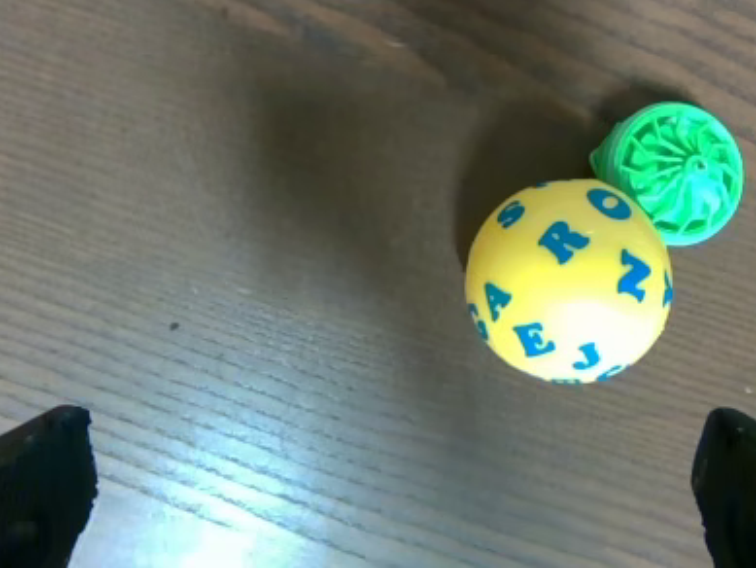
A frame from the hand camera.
Would a small move of the gripper to the camera's left take it farther from the bright green disc? yes
If y counts upward from the bottom of the image, does min(y of the yellow lettered ball, y of the bright green disc) equal the y of the yellow lettered ball? yes
